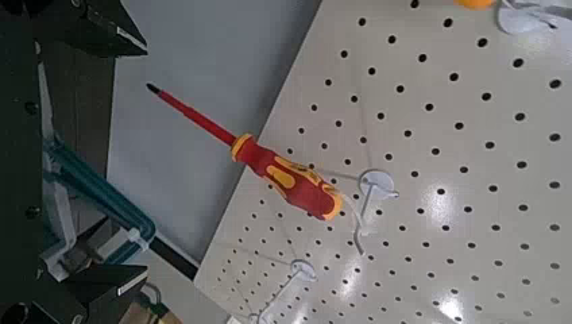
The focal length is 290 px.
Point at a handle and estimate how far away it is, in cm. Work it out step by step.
Pixel: (306, 192)
Opposite edges: (233, 147), (340, 209)
Span in the image = sqrt((340 - 233)**2 + (209 - 147)**2) = 124 px
True span ~ 9.9 cm
Distance = focal length * true span / span in the image = 290 * 9.9 / 124 = 23.2 cm
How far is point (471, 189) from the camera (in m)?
0.260
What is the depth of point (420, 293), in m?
0.332
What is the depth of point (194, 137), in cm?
41.7
